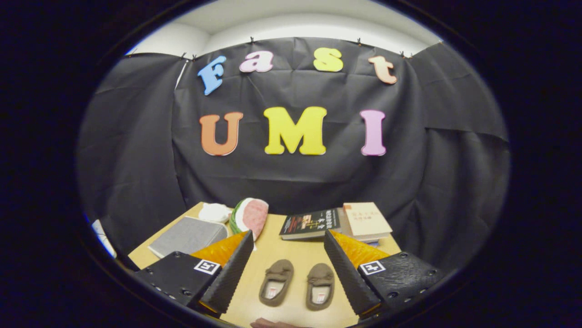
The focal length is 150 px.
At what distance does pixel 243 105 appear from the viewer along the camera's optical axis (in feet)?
2.678

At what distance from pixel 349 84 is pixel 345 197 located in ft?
2.670

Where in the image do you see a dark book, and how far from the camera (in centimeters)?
(311,224), 58.3 centimeters

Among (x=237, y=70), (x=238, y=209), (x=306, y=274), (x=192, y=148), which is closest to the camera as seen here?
(x=306, y=274)

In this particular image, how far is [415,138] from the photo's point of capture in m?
0.707

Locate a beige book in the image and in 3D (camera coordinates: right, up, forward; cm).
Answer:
[366, 219], at (29.9, -25.3, 52.4)

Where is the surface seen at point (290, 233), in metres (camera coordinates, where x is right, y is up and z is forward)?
(-0.021, -0.326, 0.561)

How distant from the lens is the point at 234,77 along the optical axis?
2.555ft

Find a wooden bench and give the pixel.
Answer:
(291, 251)

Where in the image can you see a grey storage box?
(187, 236)

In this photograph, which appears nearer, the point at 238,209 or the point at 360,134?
the point at 238,209

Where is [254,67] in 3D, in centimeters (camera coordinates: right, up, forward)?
(-26.9, 75.6, 73.0)

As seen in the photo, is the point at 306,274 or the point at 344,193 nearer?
the point at 306,274

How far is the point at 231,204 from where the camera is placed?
936 mm

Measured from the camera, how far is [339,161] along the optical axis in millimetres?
810

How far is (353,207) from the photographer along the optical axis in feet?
2.106

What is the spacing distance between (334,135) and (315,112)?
0.606 feet

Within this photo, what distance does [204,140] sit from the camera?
877mm

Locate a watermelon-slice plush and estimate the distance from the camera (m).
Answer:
[249, 217], 0.571 m

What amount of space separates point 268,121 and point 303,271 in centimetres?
86.3

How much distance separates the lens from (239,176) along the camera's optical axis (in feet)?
2.939

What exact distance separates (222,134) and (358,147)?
0.857 meters
